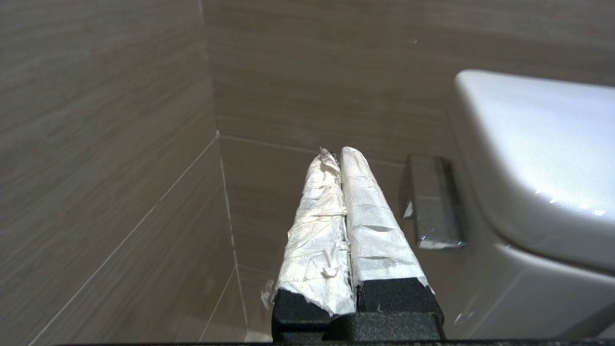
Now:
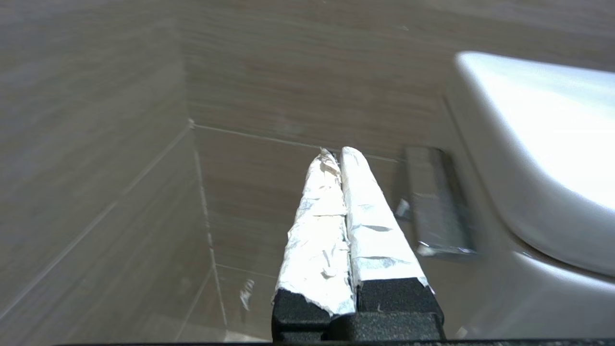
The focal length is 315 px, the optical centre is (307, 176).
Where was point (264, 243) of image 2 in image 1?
[282, 245]
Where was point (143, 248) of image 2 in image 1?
[176, 248]
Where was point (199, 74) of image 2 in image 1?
[225, 90]
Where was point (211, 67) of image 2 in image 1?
[236, 84]
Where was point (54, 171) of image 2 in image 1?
[109, 179]
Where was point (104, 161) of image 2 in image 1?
[146, 170]
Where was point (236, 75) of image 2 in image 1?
[258, 90]
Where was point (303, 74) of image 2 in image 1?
[319, 88]
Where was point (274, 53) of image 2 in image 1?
[293, 70]
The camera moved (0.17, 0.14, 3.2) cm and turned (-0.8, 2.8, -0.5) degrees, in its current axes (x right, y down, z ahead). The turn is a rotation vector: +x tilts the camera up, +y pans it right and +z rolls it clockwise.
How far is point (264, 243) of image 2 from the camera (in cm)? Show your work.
Match in image 1: (282, 245)
Lens distortion: small
Without the rotation = (282, 245) rotated by (0.8, -2.8, 0.5) degrees = (266, 240)
Shift in y = 240 - 243 = -3 px, too small to triangulate
Depth by eye ≈ 57.0 cm
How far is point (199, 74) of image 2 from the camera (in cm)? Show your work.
Match in image 1: (225, 90)
Lens distortion: small
Without the rotation = (225, 90) rotated by (0.8, -2.8, 0.5) degrees = (209, 83)
Shift in x = 209 - 199 = 10 px
Pixels from centre = 209 - 307 = -98 px
Depth = (focal length * move right - pixels from centre * move ahead) / shift = (315 * 0.17 - (-98) * 3.2) / 10 = (53.55 - (-313.6)) / 10 = 367.15 / 10 = 36.7 cm
